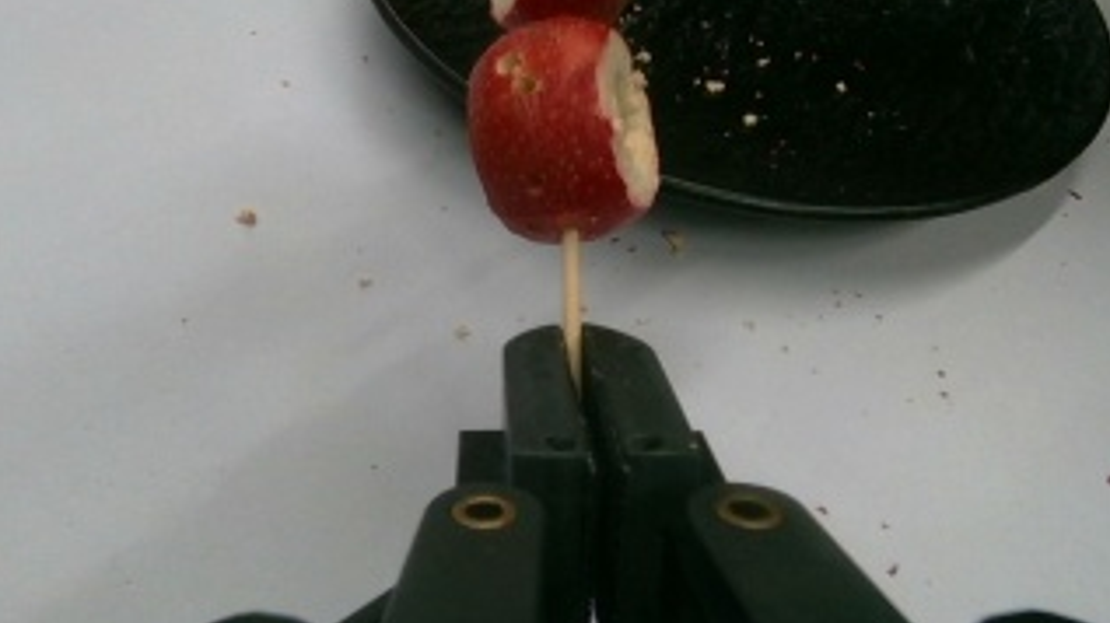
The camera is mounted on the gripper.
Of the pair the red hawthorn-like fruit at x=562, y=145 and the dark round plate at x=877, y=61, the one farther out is the dark round plate.
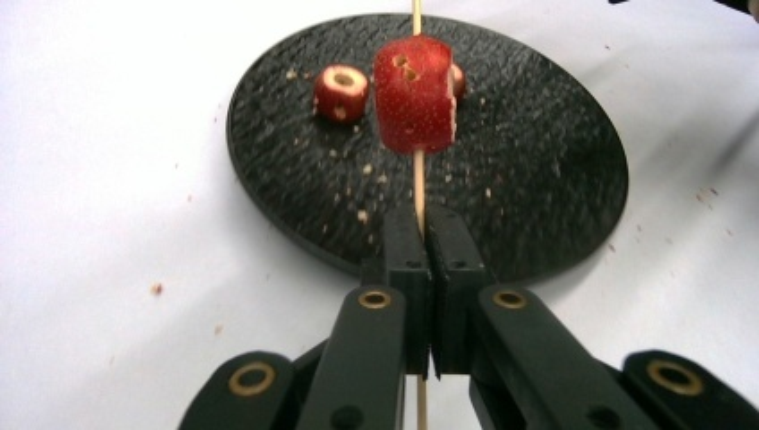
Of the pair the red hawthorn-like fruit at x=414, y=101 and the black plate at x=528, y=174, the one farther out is the black plate.
